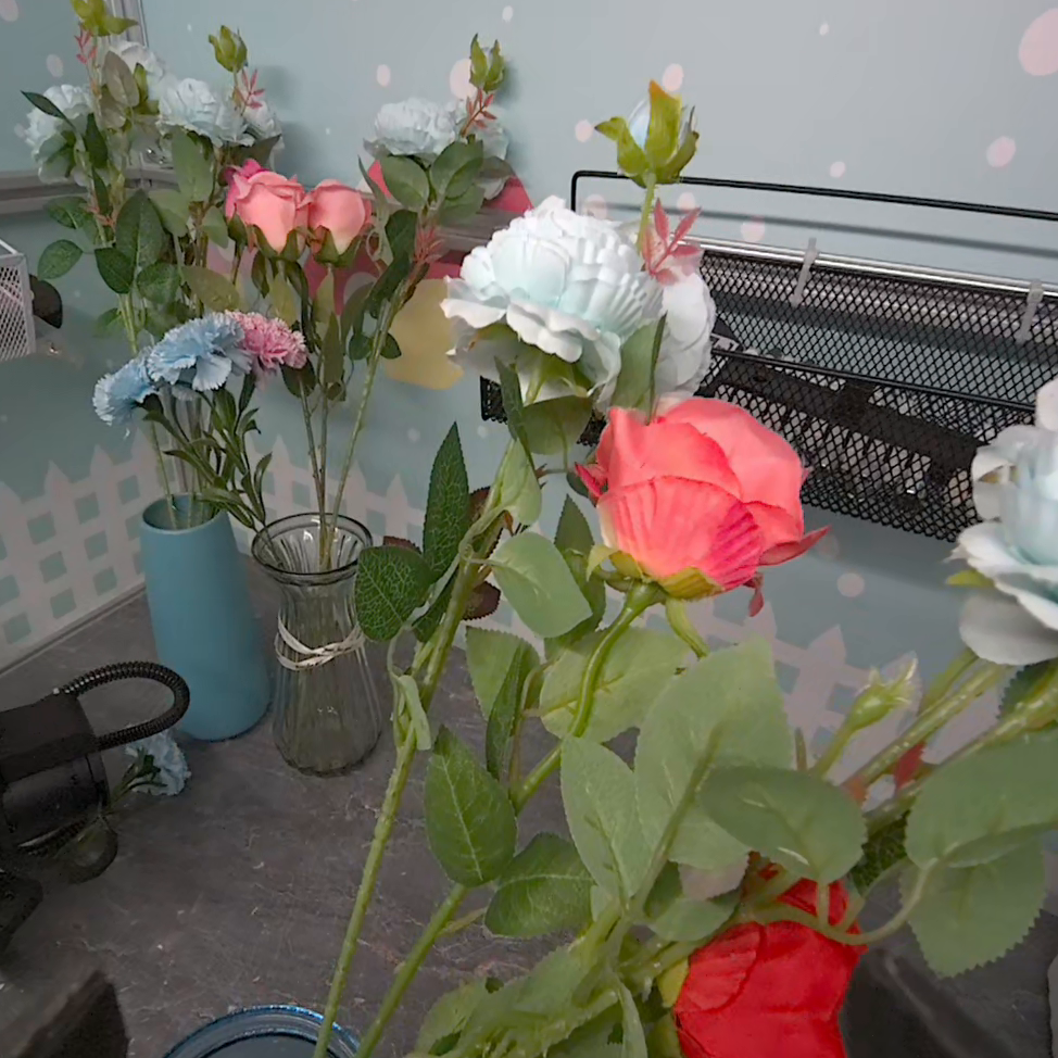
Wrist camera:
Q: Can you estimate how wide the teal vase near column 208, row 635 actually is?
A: 8.8cm
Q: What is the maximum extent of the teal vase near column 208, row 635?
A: 21.6cm
